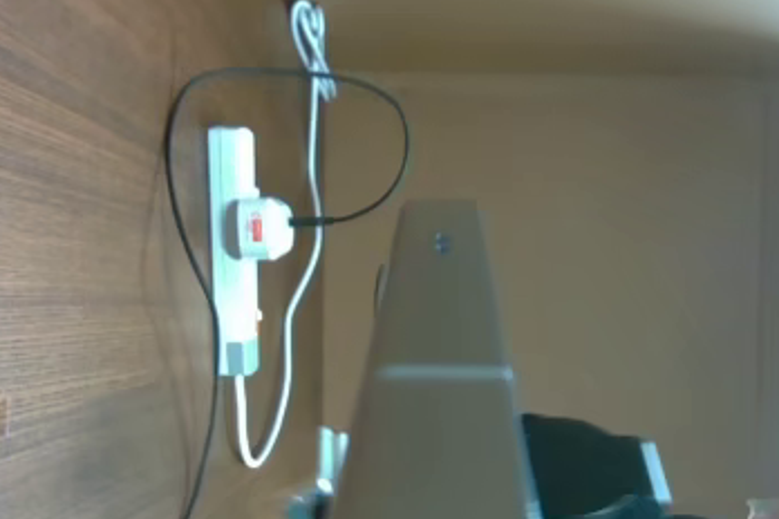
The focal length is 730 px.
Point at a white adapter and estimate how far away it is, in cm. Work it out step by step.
Pixel: (254, 231)
Endpoints: (248, 127), (254, 371)
Size in pixels = √((254 − 248)² + (371 − 127)²) = 244 px
Actual size ≈ 20.3 cm
Distance = focal length × actual size ÷ size in pixels = 730 × 20.3 ÷ 244 = 60.7 cm
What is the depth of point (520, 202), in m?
1.016
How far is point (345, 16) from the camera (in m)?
0.877
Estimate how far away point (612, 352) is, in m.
1.038
